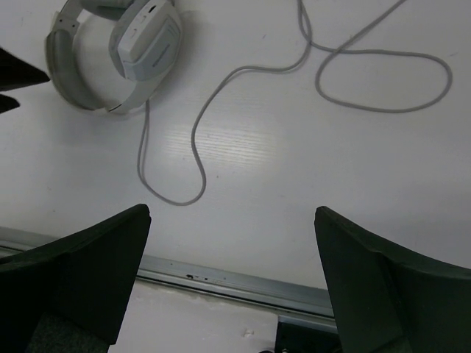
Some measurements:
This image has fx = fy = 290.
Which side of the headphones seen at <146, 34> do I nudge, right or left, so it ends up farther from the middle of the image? Right.
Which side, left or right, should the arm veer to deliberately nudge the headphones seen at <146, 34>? Left.
